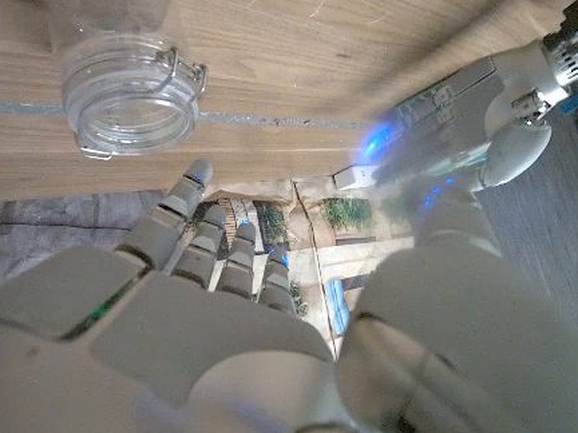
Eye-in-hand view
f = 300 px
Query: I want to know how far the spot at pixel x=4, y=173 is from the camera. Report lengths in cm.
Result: 33.9
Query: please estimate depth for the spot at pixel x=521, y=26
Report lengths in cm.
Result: 39.6
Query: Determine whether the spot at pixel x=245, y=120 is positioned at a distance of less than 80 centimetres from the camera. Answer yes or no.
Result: Yes.
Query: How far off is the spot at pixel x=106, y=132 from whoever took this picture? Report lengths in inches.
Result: 6.7
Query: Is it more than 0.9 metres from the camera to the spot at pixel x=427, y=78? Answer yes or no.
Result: No.
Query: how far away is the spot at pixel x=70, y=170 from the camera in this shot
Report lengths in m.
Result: 0.384
